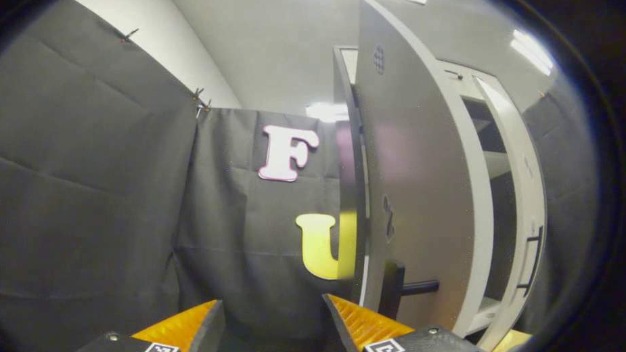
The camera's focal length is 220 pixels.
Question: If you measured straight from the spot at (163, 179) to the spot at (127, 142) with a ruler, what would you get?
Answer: 23.4 centimetres

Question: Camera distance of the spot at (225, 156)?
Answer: 92.7 centimetres

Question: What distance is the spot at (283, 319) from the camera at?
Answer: 67.1 centimetres

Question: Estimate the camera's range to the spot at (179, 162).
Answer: 82.5 centimetres

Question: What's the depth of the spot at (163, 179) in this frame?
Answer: 71.2 centimetres

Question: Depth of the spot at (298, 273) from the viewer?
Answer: 74.7 centimetres

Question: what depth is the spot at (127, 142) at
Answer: 54.7 centimetres

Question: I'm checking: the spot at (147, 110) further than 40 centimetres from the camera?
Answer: yes

